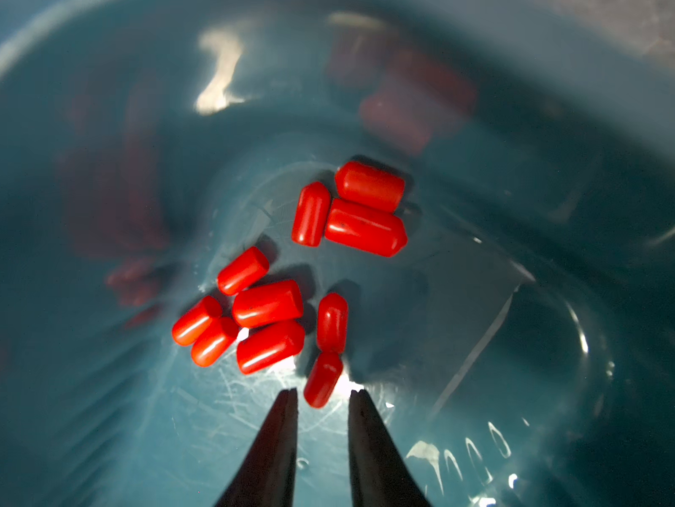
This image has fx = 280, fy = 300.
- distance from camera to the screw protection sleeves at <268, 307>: 92 mm.
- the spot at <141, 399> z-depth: 108 mm.
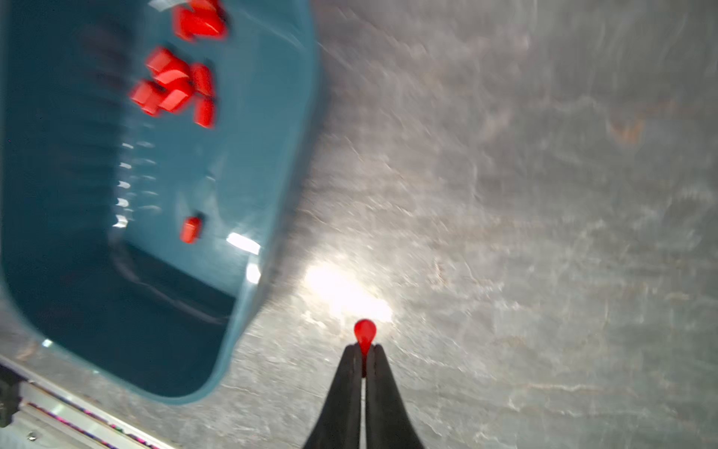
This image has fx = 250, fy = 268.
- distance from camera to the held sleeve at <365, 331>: 93 mm.
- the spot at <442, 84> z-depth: 161 mm.
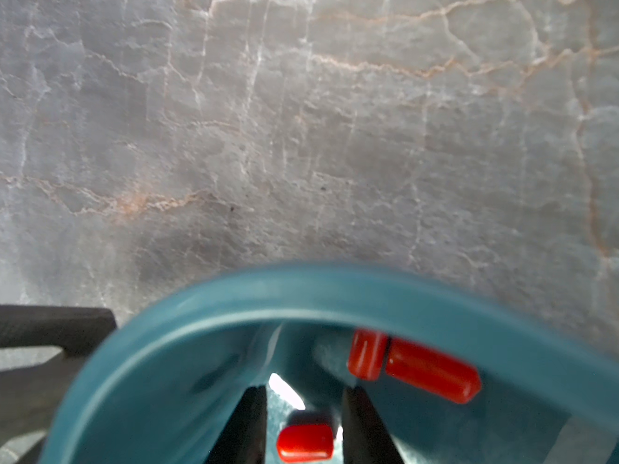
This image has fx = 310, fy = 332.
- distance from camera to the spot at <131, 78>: 118 mm.
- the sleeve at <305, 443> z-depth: 104 mm.
